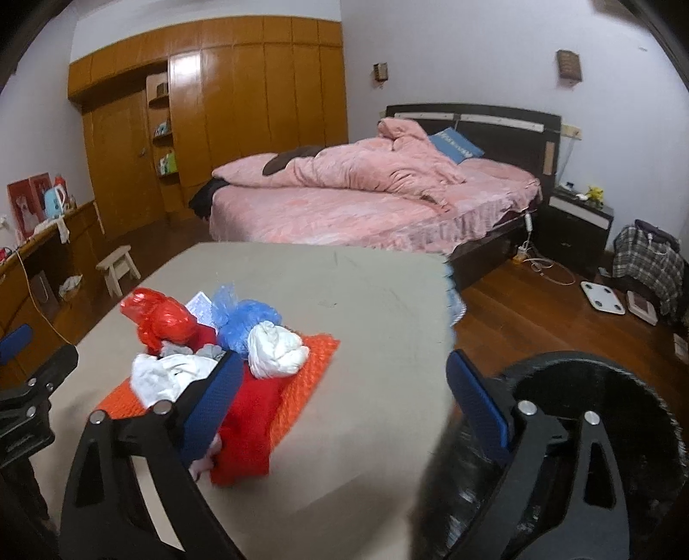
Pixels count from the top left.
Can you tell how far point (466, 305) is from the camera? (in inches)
43.5 in.
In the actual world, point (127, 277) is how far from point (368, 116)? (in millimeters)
3134 mm.
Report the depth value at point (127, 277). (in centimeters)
151.0 cm.
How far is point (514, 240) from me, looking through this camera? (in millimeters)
1350 mm.
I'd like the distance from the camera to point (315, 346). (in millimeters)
242 mm.
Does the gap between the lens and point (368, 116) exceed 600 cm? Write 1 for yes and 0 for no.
0
